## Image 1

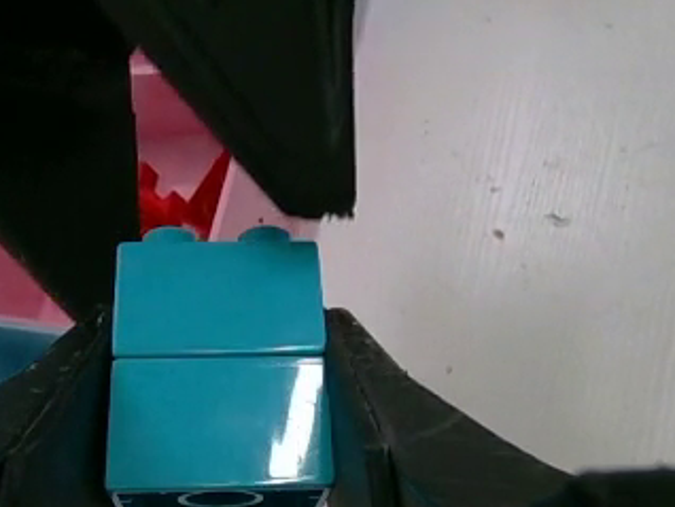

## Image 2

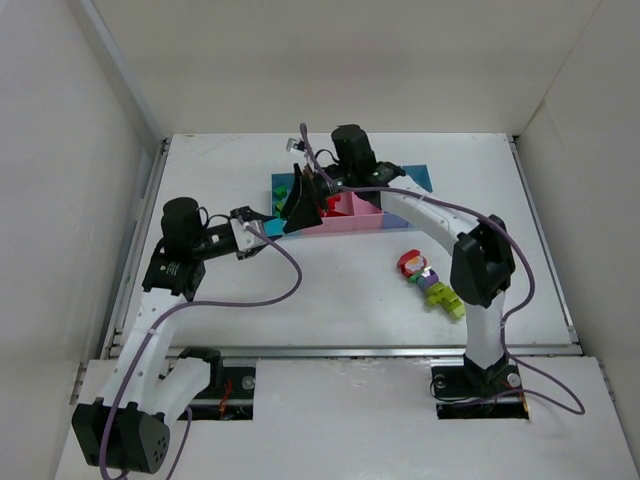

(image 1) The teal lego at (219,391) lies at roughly 4.6 inches from the camera.
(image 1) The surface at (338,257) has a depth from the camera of 17.2 inches.
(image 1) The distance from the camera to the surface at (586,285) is 15.2 inches.
